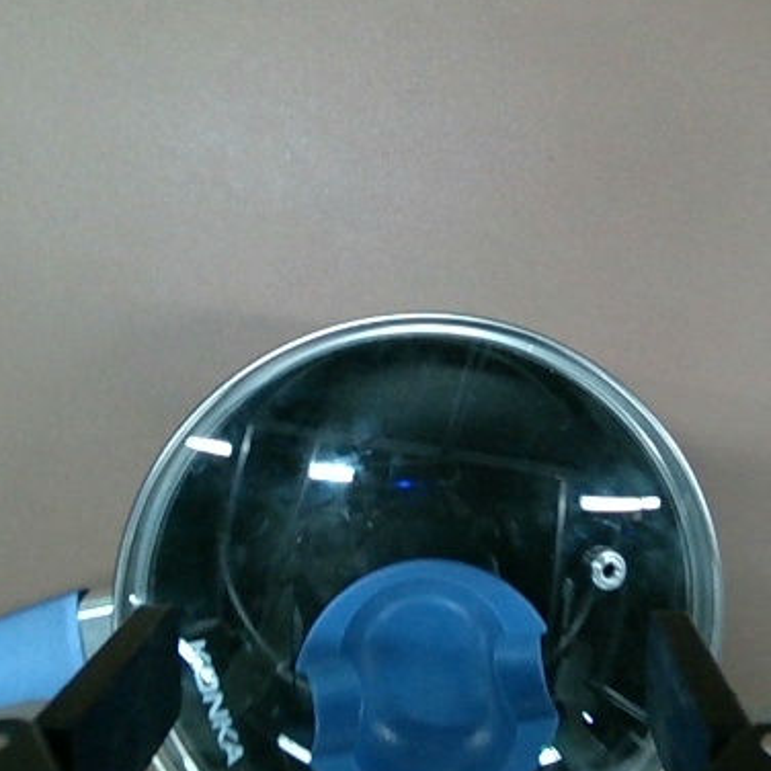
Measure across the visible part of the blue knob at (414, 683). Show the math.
True size: about 5.3 cm
Opposite edges: (306, 683), (546, 683)
Apparent size = 546 - 306 = 240 px
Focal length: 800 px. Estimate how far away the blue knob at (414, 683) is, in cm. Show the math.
Distance from the camera = focal length * true size / apparent size = 800 * 5.3 / 240 = 17.7 cm
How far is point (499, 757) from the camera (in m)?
0.177
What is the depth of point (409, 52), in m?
0.295
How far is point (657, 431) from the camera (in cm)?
21.7
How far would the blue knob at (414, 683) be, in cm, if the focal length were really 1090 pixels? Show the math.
Distance from the camera = focal length * true size / apparent size = 1090 * 5.3 / 240 = 24.1 cm
